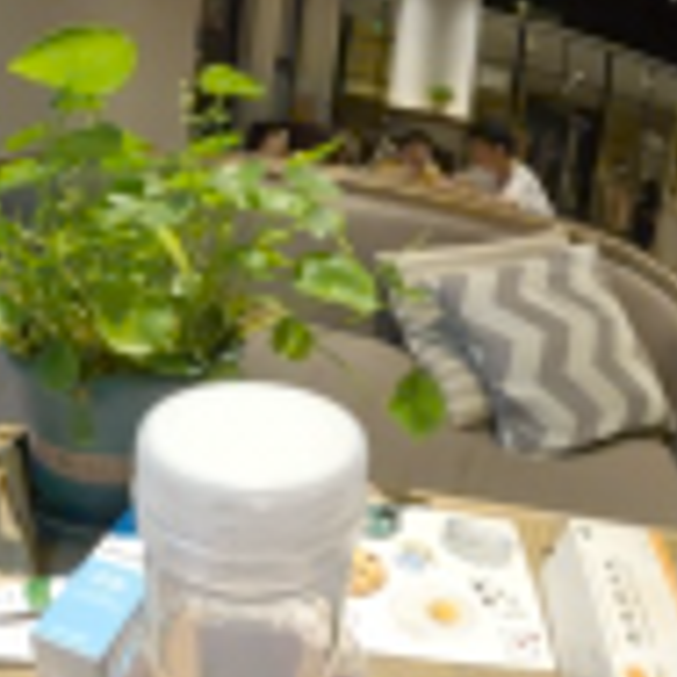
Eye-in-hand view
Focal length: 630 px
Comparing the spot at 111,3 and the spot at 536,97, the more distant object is the spot at 536,97.
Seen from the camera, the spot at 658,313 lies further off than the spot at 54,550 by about 0.9 meters.
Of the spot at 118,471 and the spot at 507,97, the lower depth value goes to the spot at 118,471.
